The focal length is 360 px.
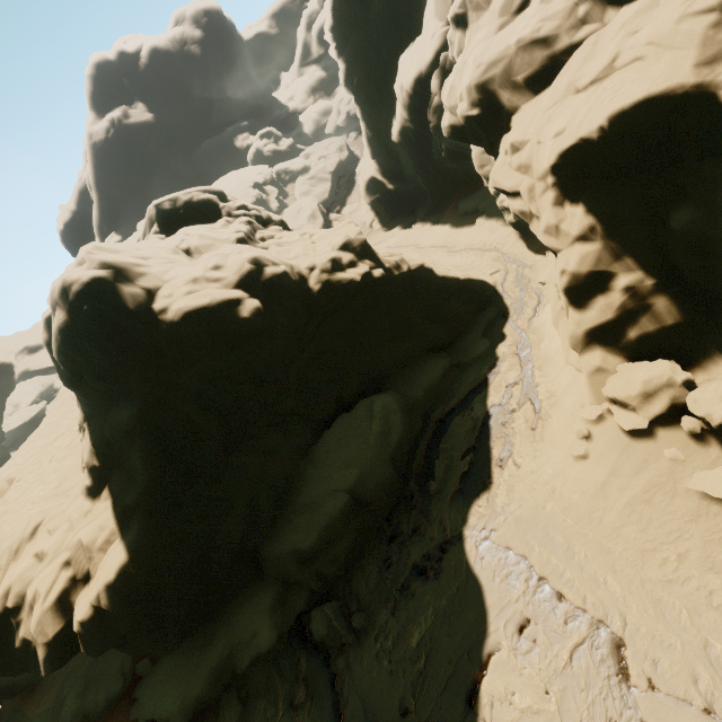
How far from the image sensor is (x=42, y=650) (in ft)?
31.4

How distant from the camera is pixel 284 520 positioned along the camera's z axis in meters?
11.9

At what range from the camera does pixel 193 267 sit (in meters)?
10.9

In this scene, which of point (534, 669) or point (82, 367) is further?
point (82, 367)

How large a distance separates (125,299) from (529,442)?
12.2 m

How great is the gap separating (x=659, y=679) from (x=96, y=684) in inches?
626

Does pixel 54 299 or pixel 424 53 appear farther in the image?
pixel 424 53

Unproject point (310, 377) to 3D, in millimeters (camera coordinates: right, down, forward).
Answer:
(-2172, 708, 15617)

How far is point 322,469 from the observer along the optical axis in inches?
494

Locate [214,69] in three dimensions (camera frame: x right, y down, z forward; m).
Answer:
(-29.34, -58.57, 72.50)

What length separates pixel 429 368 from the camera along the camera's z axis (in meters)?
15.4

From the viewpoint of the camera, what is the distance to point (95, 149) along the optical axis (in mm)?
68188

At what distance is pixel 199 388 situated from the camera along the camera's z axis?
1125cm

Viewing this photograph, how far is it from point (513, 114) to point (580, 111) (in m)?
3.02

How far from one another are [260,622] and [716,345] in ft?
46.3

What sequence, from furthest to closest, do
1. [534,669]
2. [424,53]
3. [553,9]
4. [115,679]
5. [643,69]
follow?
1. [424,53]
2. [115,679]
3. [553,9]
4. [643,69]
5. [534,669]

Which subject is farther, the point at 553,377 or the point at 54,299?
the point at 553,377

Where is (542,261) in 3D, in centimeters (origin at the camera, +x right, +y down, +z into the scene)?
(913, -503, 1820)

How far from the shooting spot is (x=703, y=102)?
7.72m

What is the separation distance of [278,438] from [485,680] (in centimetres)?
898

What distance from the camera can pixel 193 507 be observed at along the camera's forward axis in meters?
11.0

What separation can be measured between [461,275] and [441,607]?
1332cm

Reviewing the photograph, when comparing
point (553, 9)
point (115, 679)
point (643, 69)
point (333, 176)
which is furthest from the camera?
point (333, 176)
